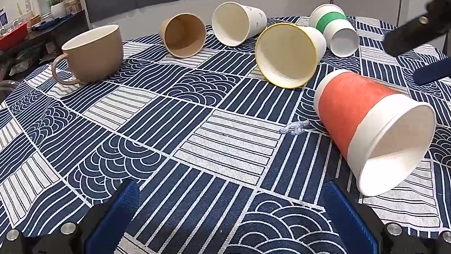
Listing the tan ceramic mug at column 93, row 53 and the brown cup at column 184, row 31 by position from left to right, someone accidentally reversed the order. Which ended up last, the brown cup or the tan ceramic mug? the tan ceramic mug
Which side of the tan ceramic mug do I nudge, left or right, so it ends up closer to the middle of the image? left
